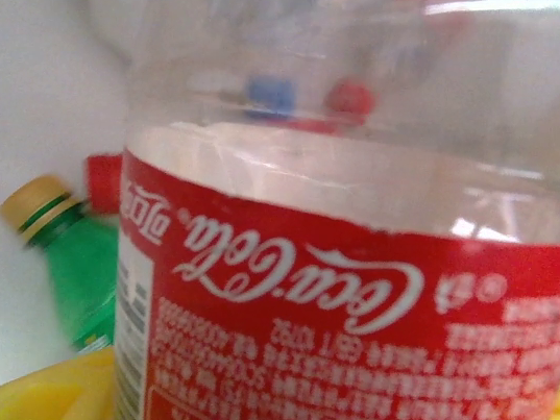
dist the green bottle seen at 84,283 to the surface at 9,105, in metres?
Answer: approx 0.111 metres
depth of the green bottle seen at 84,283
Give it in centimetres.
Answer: Maybe 16.9 centimetres.
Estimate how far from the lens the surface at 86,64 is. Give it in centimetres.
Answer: Looks like 23.0 centimetres.
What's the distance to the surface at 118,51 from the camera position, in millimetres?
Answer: Depth: 237 millimetres.
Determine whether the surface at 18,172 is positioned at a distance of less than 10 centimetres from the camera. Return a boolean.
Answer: False
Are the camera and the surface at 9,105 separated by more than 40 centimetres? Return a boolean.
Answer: False
